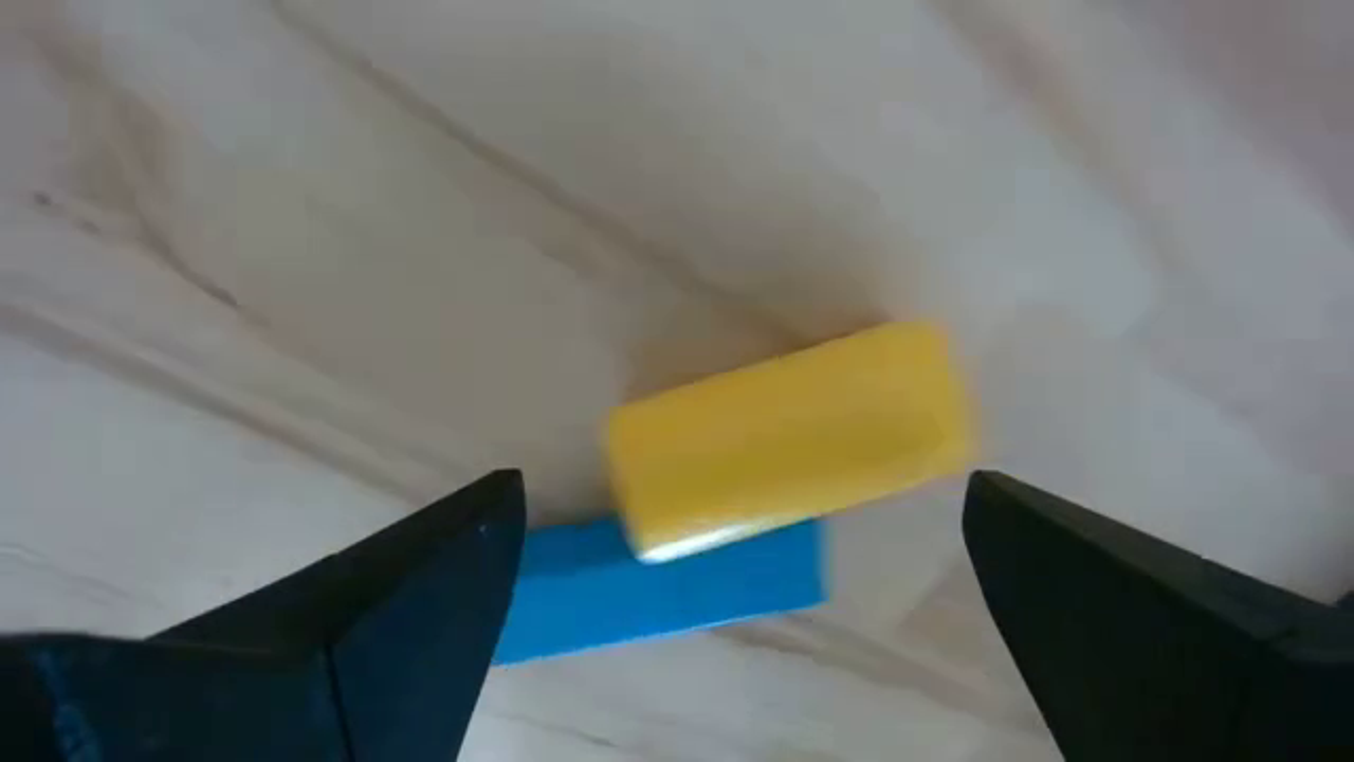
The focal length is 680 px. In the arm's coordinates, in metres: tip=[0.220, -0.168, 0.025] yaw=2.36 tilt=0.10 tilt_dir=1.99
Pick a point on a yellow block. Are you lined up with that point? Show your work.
Yellow block: pixel (790, 441)
Spot straight below the gripper: (741, 475)
Offset right in the picture ≈ 0.009 m
Offset up in the picture ≈ 0.006 m
Picture right, in the arm's axes = (cos(yaw), sin(yaw)) = (cos(2.36), sin(2.36)) = (-0.710, 0.704)
Picture up, in the arm's axes = (-sin(yaw), cos(yaw)) = (-0.704, -0.710)
Move = offset right * picture right + offset up * picture up = 0.009 * (-0.710, 0.704) + 0.006 * (-0.704, -0.710) = (-0.011, 0.002) m
Target = tip + move = (0.220, -0.168) + (-0.011, 0.002) = (0.209, -0.166) m
Distance to move = sqrt((-0.011)^2 + 0.002^2) = 0.011 m
Lined up (within 0.02 m)? 0.011 < 0.02, so yes
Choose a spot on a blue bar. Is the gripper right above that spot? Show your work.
Blue bar: pixel (661, 585)
Spot straight below the gripper: (741, 475)
Offset right in the picture ≈ -0.013 m
Offset up in the picture ≈ -0.031 m
Picture right, in the arm's axes = (cos(yaw), sin(yaw)) = (cos(2.36), sin(2.36)) = (-0.710, 0.704)
Picture up, in the arm's axes = (-sin(yaw), cos(yaw)) = (-0.704, -0.710)
Move = offset right * picture right + offset up * picture up = -0.013 * (-0.710, 0.704) + (-0.031) * (-0.704, -0.710) = (0.031, 0.013) m
Target = tip + move = (0.220, -0.168) + (0.031, 0.013) = (0.251, -0.155) m
Distance to move = sqrt(0.031^2 + 0.013^2) = 0.034 m
Lined up (within 0.02 m)? 0.034 >= 0.02, so no
